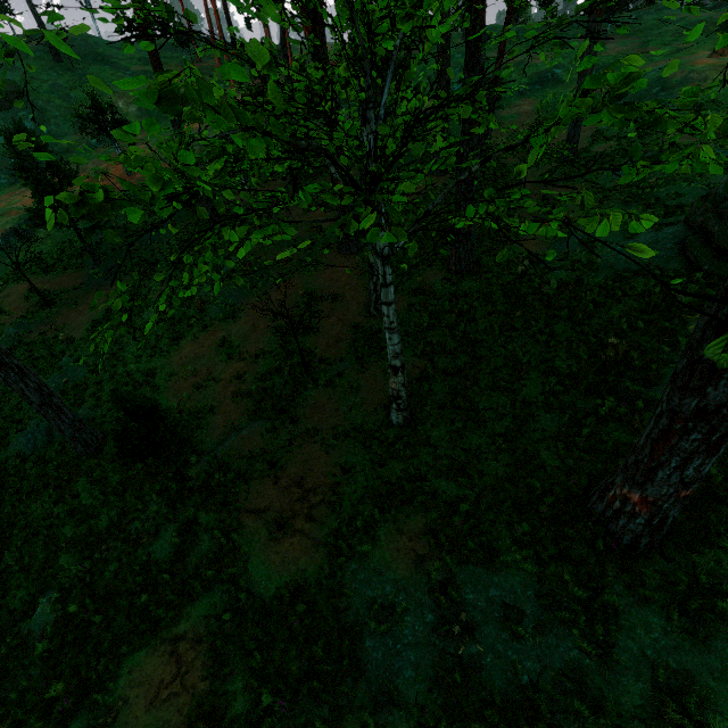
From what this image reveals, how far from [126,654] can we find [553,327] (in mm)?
14183

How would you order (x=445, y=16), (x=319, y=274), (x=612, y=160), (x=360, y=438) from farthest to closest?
(x=612, y=160)
(x=445, y=16)
(x=319, y=274)
(x=360, y=438)

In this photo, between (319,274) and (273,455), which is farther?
(319,274)

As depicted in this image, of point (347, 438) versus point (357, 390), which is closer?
point (347, 438)

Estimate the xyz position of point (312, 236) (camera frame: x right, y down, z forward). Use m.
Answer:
(-3.06, -7.58, 21.55)

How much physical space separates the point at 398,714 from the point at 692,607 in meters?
5.38

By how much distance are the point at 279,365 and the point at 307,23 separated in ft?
39.0

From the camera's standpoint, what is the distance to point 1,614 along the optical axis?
1087 centimetres

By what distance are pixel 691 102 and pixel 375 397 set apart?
927cm

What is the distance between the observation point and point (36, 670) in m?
8.77

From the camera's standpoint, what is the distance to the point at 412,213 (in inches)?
919

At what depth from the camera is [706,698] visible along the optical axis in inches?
213

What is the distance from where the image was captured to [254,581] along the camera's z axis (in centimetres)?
830

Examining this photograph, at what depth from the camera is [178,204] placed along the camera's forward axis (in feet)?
15.6

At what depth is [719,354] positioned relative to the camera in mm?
2506

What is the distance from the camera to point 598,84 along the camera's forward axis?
463cm

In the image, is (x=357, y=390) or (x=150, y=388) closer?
(x=357, y=390)

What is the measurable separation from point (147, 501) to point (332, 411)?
22.5 ft

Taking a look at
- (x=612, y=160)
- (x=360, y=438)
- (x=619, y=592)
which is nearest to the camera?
(x=619, y=592)

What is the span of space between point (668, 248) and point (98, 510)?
2094 centimetres

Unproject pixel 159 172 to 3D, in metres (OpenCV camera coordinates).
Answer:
(-2.79, -2.62, 4.97)

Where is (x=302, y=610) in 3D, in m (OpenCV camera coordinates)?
(-1.28, 5.08, 7.52)

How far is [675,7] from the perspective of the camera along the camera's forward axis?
15.0 feet
